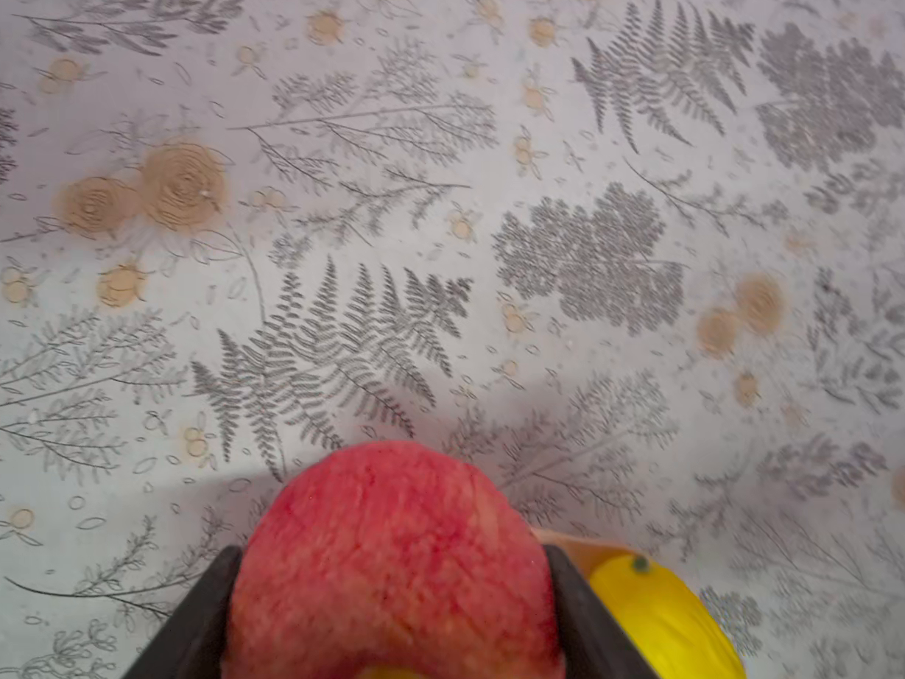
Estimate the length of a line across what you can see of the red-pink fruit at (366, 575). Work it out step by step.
Actual size ~ 5.0 cm
Edges: (238, 575), (549, 575)
Size in the image = 549 - 238 = 311 px
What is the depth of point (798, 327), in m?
0.334
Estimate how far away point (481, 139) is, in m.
0.300
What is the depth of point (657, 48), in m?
0.338
